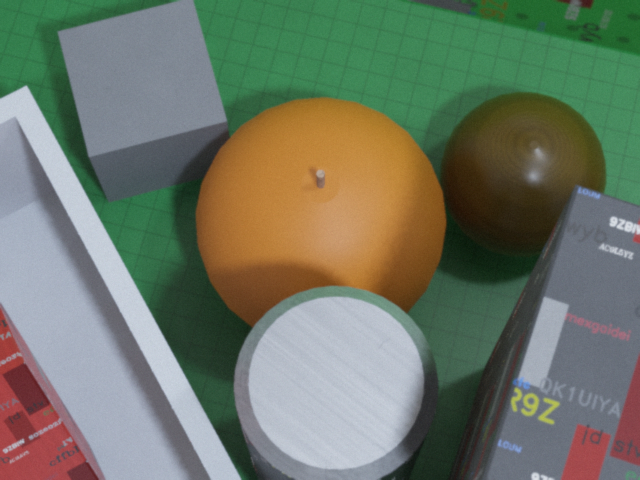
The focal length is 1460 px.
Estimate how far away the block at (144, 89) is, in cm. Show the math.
Actual size ~ 6.5 cm
Endpoints: (126, 14), (169, 185)
Size in the image = sqrt((169 - 126)**2 + (185 - 14)**2) = 176 px
Distance from the camera = focal length * actual size / size in the image = 1460 * 6.5 / 176 = 53.9 cm
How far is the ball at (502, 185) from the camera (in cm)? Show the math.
Actual size ~ 5.5 cm
Endpoints: (460, 226), (578, 112)
Size in the image = sqrt((578 - 460)**2 + (226 - 112)**2) = 164 px
Distance from the camera = focal length * actual size / size in the image = 1460 * 5.5 / 164 = 49.0 cm
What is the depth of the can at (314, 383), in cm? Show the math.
Actual size ~ 5.2 cm
Endpoints: (234, 383), (437, 383)
Size in the image = 437 - 234 = 203 px
Distance from the camera = focal length * actual size / size in the image = 1460 * 5.2 / 203 = 37.4 cm
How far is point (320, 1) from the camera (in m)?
0.554
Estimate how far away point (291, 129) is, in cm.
46.2
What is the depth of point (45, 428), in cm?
43.4
